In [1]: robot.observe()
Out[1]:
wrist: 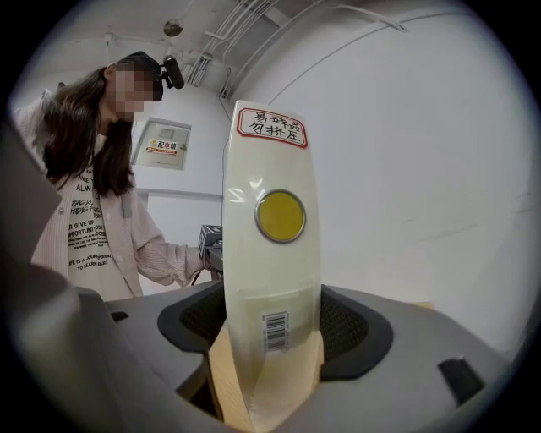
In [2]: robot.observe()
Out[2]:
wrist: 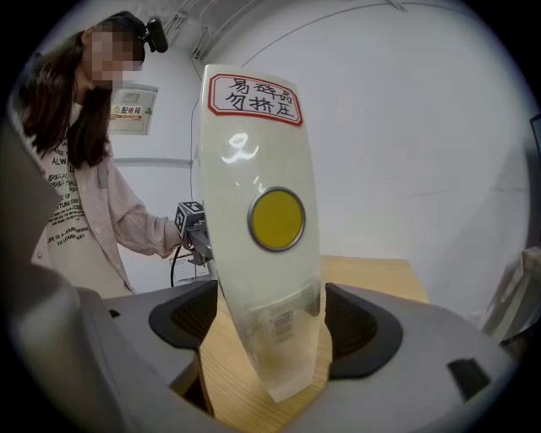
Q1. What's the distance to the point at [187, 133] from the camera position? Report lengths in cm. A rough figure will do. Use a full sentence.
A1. The point at [187, 133] has a depth from the camera of 82cm.

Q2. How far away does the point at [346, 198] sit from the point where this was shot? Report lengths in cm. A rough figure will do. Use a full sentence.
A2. The range from the camera to the point at [346, 198] is 46cm.

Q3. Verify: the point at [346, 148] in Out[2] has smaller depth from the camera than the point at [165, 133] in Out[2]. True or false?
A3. true

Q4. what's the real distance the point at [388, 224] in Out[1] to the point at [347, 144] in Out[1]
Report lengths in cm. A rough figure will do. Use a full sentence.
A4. The point at [347, 144] in Out[1] lies at a distance from the point at [388, 224] in Out[1] of about 37cm.

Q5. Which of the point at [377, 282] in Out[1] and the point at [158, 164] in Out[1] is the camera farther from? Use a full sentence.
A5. Comparing the point at [377, 282] in Out[1] with the point at [158, 164] in Out[1], the object at greater depth is the point at [158, 164] in Out[1].

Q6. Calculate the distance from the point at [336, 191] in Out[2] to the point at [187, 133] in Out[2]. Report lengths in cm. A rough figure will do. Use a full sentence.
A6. The distance separating the point at [336, 191] in Out[2] and the point at [187, 133] in Out[2] is roughly 117cm.

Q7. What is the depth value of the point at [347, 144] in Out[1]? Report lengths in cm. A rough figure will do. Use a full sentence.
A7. The camera is separated from the point at [347, 144] in Out[1] by 46cm.

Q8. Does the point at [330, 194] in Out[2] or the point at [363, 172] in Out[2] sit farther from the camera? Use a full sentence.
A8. Comparing how far the point at [330, 194] in Out[2] and the point at [363, 172] in Out[2] are from the camera, the farther is the point at [330, 194] in Out[2].

